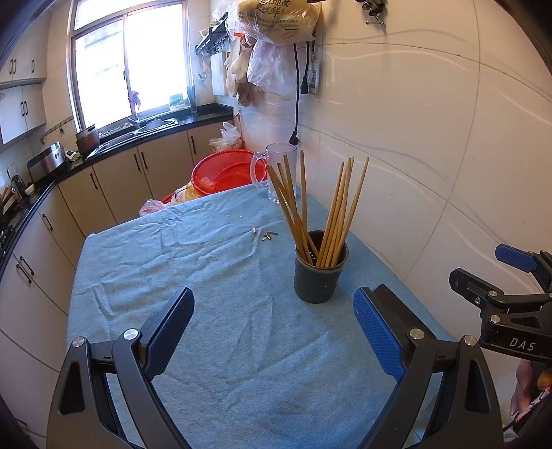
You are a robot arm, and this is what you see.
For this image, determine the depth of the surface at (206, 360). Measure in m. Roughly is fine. 0.27 m
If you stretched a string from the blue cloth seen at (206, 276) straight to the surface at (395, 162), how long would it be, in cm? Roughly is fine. 48 cm
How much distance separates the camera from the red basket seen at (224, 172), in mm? 1010 mm
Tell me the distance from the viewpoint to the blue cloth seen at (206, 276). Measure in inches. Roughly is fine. 15 in
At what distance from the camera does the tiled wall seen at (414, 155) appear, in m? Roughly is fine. 0.37 m
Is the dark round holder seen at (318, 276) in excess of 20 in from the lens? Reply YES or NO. NO
